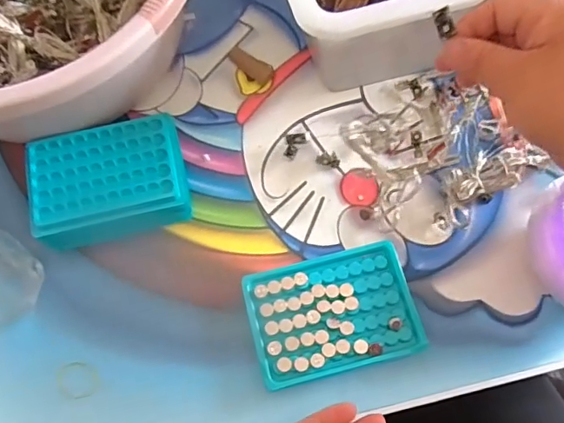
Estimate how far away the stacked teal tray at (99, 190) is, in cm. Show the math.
Edges: (29, 200), (185, 166)
Physical size ~ 14.3 cm
Size in pixels = sqrt((185 - 29)**2 + (200 - 166)**2) = 160 px
Focal length ~ 500 px
Distance from the camera = focal length * physical size / size in pixels = 500 * 14.3 / 160 = 44.7 cm
